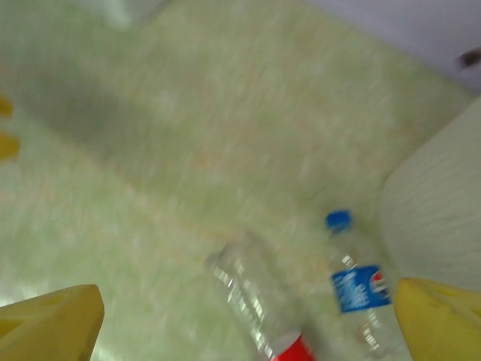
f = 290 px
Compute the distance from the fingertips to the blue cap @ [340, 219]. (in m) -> About 0.284 meters from the blue cap @ [340, 219].
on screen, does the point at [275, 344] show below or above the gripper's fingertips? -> The point at [275, 344] appears below the gripper's fingertips in the 2D image.
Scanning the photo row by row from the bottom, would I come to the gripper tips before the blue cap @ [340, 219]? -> Yes.
